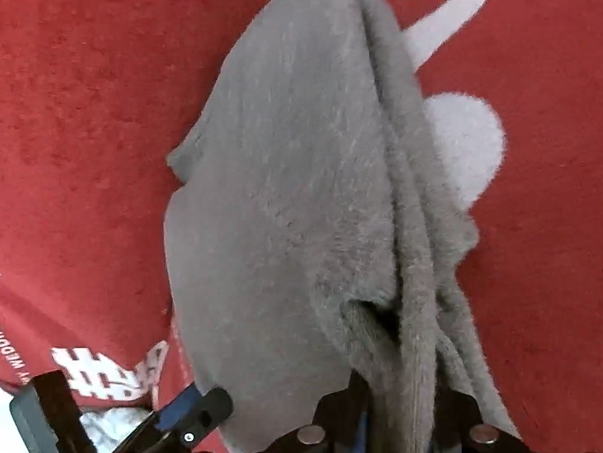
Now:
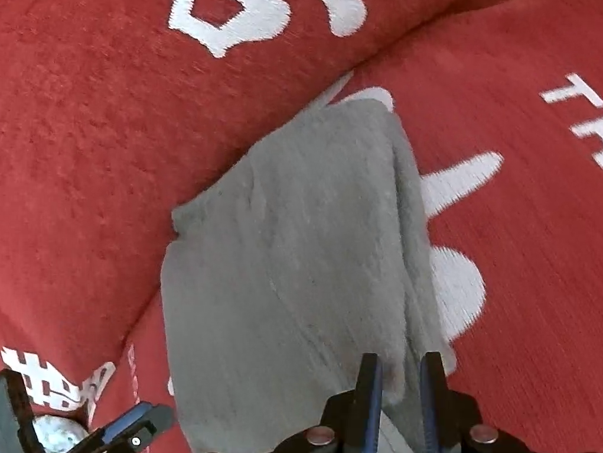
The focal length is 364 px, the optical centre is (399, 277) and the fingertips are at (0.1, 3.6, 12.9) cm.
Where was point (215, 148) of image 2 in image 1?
[194, 77]
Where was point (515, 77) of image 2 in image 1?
out of view
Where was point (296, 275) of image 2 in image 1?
[267, 168]
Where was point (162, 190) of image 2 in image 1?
[151, 136]
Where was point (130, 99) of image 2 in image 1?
[92, 52]
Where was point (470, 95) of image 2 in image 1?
out of view
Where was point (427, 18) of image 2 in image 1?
out of view
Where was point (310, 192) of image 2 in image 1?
[269, 68]
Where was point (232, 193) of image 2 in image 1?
[213, 112]
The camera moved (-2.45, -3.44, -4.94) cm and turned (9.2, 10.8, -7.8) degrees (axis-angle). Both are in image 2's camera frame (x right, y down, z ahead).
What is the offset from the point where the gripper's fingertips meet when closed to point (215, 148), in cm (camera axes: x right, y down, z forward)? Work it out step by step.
Match in image 1: (194, 77)
Lens distortion: too large to triangulate
Depth by eye ≈ 25.0 cm
Right of the camera ≈ -14.6 cm
Down from the camera ≈ -10.3 cm
Offset = (right, down, depth) − fingertips = (-14.6, -10.3, 25.0) − (0.1, 3.6, 12.9) = (-14.7, -13.9, 12.1) cm
Between the fingers? no
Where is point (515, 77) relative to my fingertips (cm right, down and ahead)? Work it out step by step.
Match in image 1: out of view, so can't triangulate
Depth by eye ≈ 19.5 cm
Right of the camera ≈ 7.3 cm
Down from the camera ≈ -12.5 cm
Offset = (right, down, depth) − fingertips = (7.3, -12.5, 19.5) − (0.1, 3.6, 12.9) = (7.2, -16.1, 6.6) cm
Between the fingers? no
